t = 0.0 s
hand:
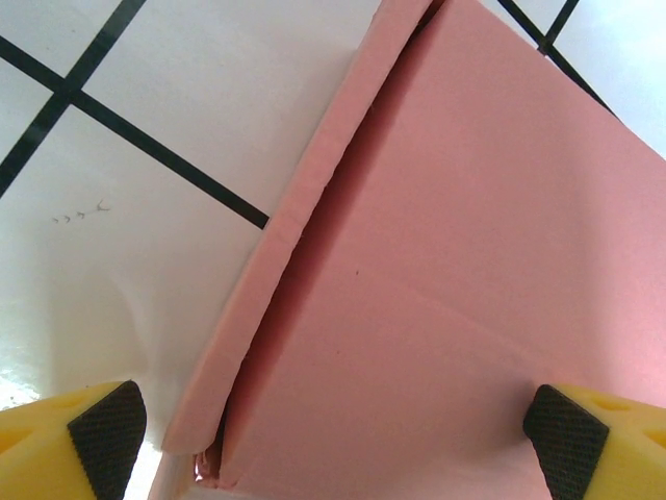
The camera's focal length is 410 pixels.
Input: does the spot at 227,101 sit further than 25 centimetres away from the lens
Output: Nope
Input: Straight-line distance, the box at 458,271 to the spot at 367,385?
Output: Approx. 2.9 centimetres
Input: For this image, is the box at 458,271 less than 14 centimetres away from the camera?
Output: Yep
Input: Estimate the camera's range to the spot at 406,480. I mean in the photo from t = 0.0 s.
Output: Approx. 8.4 centimetres
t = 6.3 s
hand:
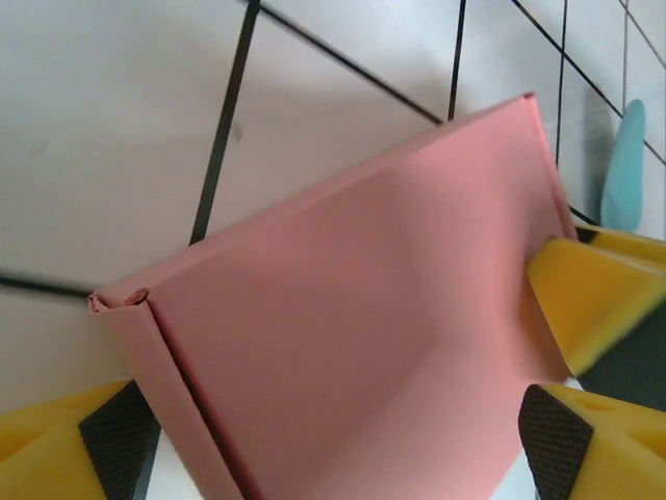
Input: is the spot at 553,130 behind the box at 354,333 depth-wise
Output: Yep
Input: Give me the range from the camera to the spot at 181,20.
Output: Approx. 11.7 centimetres
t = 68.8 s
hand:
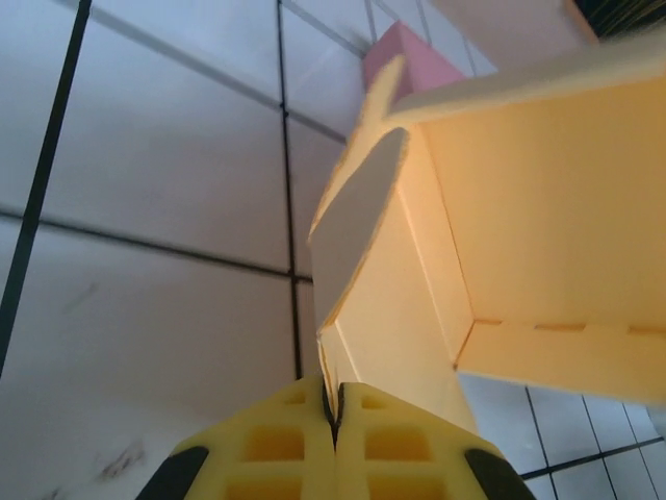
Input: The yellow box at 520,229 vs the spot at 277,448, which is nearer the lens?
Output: The spot at 277,448
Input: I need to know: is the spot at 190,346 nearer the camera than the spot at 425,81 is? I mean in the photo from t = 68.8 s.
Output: Yep
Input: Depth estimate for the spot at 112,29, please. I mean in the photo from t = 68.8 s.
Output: Approx. 17.4 centimetres
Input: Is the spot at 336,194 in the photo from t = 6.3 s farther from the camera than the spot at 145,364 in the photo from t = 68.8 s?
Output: Nope
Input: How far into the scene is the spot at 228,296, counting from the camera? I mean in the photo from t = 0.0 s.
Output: Approx. 11.1 centimetres
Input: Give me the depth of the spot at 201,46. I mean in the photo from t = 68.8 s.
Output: Approx. 20.5 centimetres
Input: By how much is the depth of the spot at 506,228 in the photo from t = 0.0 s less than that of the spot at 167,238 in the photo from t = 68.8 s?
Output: 6.9 centimetres
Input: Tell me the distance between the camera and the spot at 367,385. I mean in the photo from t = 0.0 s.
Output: Approx. 7.8 centimetres
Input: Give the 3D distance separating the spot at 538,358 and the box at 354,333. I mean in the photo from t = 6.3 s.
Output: Approx. 8.1 centimetres
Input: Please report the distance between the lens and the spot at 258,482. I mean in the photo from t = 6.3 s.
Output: Approx. 8.5 centimetres
